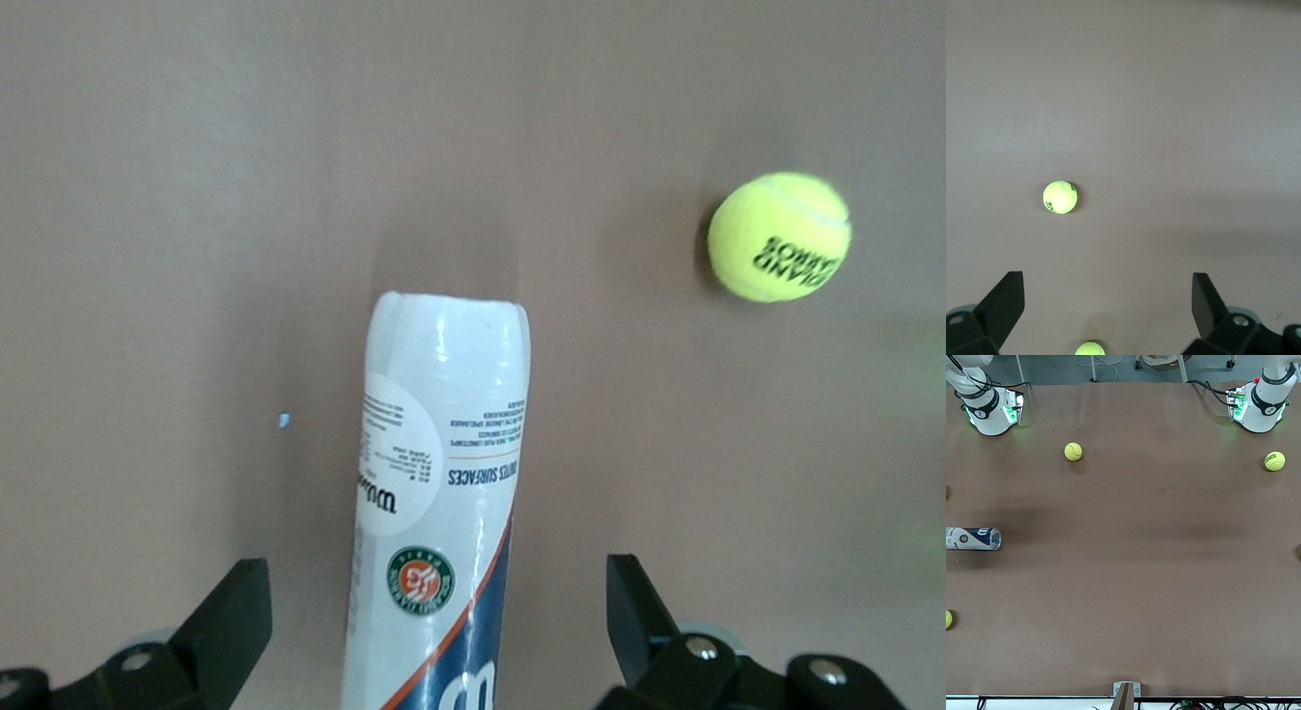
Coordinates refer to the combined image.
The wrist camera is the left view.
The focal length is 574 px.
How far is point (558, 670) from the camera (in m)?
0.344
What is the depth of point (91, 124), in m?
0.242
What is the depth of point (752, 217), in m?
0.287
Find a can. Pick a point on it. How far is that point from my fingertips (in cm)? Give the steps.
Where the fingertips would meet: pixel (439, 565), depth ≈ 16.4 cm
Can: pixel (437, 502), depth ≈ 23.4 cm
Forward = object depth - fingertip depth = 23.4 - 16.4 = 7.0 cm
Right of the fingertips ≈ -0.5 cm
Down from the fingertips ≈ 0.0 cm
Straight-line distance = sqrt(forward^2 + right^2 + down^2) = sqrt(7.0^2 + (-0.5)^2 + 0.0^2) = 7.0 cm
